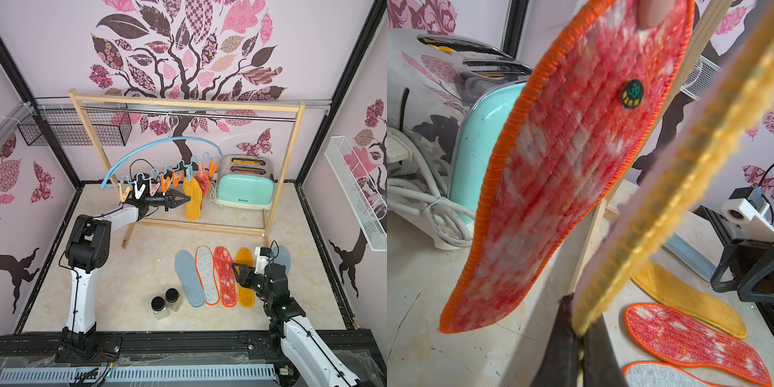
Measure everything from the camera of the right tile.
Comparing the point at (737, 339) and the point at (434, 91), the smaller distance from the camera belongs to the point at (434, 91).
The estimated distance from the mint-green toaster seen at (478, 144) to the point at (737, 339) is 47.7 cm.
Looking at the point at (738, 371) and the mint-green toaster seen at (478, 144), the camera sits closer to the mint-green toaster seen at (478, 144).
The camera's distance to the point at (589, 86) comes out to 8.4 cm.
